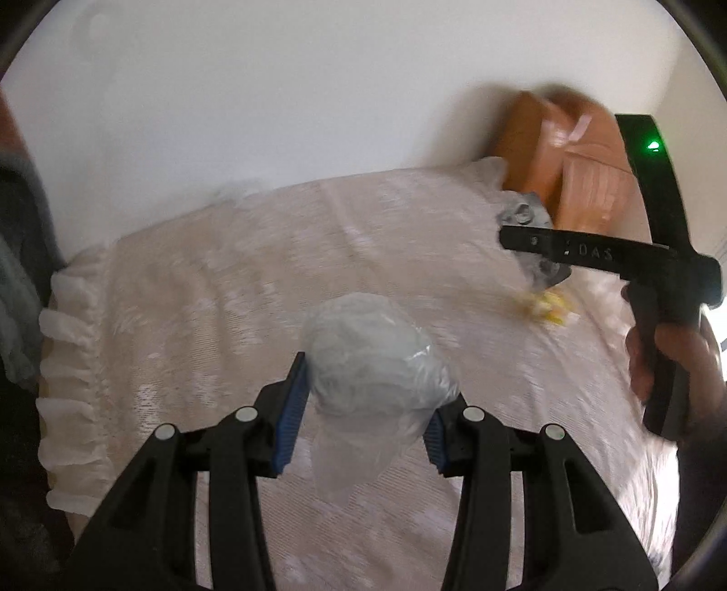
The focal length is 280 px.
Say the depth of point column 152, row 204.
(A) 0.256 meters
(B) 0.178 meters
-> A
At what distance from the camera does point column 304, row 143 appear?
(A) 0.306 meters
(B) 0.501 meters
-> A
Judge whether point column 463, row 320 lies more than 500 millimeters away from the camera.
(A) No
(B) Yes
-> A
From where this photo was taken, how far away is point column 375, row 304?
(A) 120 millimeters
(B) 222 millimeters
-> A
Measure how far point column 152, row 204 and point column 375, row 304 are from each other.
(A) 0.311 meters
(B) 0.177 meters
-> A
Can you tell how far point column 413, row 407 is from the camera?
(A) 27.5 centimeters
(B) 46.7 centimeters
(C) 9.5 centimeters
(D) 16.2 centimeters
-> C
